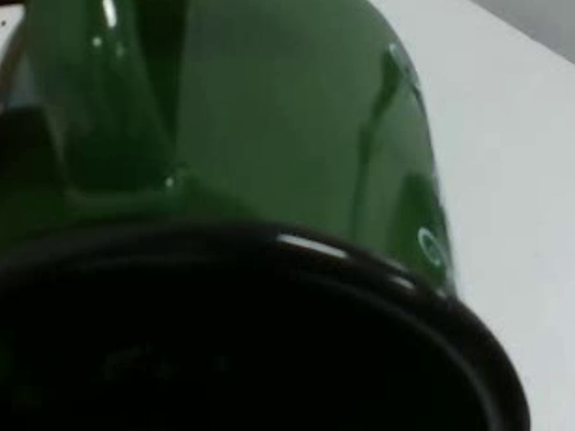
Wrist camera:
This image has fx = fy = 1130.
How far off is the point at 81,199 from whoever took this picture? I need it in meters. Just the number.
0.132
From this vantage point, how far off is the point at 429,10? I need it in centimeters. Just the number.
56.7
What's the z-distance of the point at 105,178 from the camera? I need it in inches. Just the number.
5.1
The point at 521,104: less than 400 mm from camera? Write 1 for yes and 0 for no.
0
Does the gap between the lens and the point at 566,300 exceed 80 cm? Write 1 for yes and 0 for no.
0
